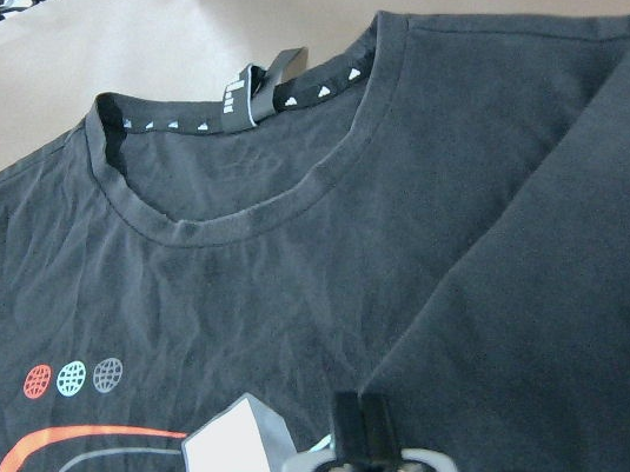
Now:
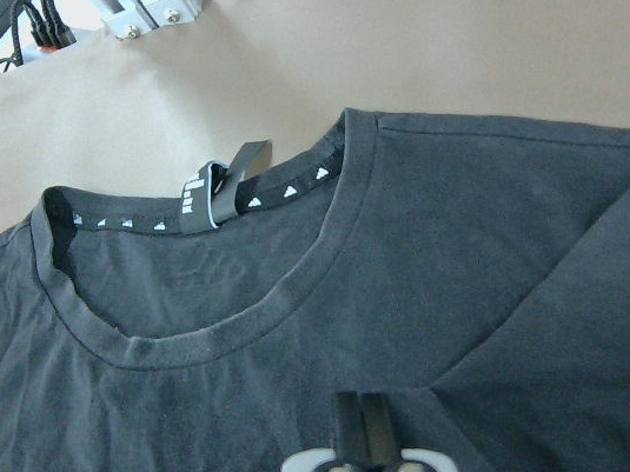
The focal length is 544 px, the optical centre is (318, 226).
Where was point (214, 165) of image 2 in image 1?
[254, 67]
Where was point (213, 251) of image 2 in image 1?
[252, 147]
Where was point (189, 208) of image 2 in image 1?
[230, 108]
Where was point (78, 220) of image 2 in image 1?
[127, 124]
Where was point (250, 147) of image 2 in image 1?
[286, 54]
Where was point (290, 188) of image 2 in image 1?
[324, 89]
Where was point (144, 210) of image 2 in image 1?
[188, 112]
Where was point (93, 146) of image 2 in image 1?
[139, 60]
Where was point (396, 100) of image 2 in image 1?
[428, 6]
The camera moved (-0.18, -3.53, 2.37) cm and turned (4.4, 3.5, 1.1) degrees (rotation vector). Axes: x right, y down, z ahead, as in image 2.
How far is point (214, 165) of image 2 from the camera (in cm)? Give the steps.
Match in image 1: (254, 67)
Lens distortion: small
Without the rotation = (254, 67) rotated by (-4.4, -3.5, -1.1) degrees = (219, 112)
Shift in y = 112 - 165 = -53 px
Pixels from centre = 112 - 226 = -114 px
Depth = (focal length · move down - pixels from centre · move ahead) / shift = (544 · (-3.53) - (-114) · 2.37) / (-53) = (-1920.32 - (-270.18)) / (-53) = -1650.14 / (-53) = 31.1 cm
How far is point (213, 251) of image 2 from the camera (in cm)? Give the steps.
Match in image 1: (252, 147)
Lens distortion: small
Without the rotation = (252, 147) rotated by (-4.4, -3.5, -1.1) degrees = (218, 190)
Shift in y = 190 - 251 = -61 px
Pixels from centre = 190 - 226 = -36 px
Depth = (focal length · move down - pixels from centre · move ahead) / shift = (544 · (-3.53) - (-36) · 2.37) / (-61) = (-1920.32 - (-85.32)) / (-61) = -1835 / (-61) = 30.1 cm
